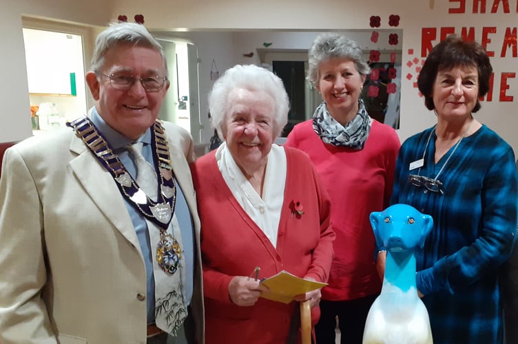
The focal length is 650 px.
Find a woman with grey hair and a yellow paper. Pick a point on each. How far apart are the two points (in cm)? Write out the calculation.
Woman with grey hair: at (257, 212), depth ~ 176.9 cm
Yellow paper: at (288, 287), depth ~ 162.8 cm
Offset across the image ~ 19.5 cm
Depth offset = 176.9 - 162.8 = 14.1 cm
Total distance = sqrt(offset across the image**2 + depth offset**2) = sqrt(19.5**2 + 14.1**2) = 24.1 cm
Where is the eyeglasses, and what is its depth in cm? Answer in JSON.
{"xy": [131, 80], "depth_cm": 149.3}
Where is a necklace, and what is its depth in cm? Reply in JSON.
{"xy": [133, 188], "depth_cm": 152.9}
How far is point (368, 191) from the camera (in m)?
2.027
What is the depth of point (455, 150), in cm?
171.6
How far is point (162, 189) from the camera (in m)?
1.594
